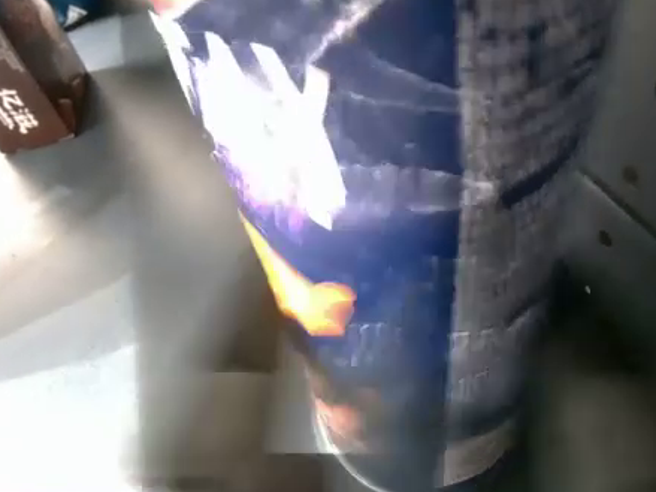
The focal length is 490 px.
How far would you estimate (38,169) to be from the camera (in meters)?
0.289

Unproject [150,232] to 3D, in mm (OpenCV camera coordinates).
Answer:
(-81, -6, 236)

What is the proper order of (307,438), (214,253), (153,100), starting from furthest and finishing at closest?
(153,100), (214,253), (307,438)

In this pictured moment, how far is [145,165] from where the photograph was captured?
272 mm

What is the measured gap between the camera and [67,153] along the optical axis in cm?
29.5

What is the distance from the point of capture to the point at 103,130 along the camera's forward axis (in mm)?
304

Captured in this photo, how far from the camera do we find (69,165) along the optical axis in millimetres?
287

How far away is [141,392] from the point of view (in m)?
0.183

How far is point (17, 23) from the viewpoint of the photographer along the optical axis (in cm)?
27.6

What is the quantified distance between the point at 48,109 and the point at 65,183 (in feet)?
0.156

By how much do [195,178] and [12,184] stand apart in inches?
4.31

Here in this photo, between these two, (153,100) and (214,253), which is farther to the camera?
(153,100)

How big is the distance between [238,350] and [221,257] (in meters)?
0.047

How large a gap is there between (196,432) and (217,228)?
92mm

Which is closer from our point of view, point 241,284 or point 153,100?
point 241,284

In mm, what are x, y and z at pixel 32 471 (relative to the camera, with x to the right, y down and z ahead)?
(-99, 76, 176)

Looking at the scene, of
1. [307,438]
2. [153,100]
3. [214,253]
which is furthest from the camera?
[153,100]

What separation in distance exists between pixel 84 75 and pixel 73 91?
0.034 meters

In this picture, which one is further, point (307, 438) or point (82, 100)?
point (82, 100)

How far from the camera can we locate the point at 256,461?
15.2cm

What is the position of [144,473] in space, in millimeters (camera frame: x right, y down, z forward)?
(-57, 72, 162)

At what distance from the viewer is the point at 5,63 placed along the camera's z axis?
0.880ft

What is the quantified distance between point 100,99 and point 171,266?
0.558ft
